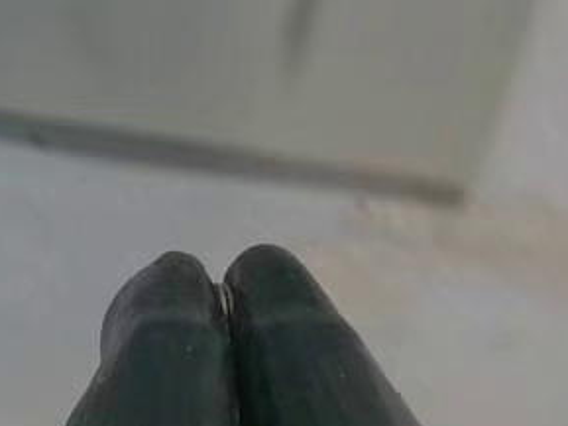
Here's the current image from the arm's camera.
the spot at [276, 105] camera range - 25.9 cm
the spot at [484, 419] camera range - 31.8 cm
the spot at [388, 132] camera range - 26.7 cm
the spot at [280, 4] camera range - 24.6 cm
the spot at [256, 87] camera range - 25.6 cm
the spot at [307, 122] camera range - 26.2 cm
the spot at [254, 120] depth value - 26.0 cm
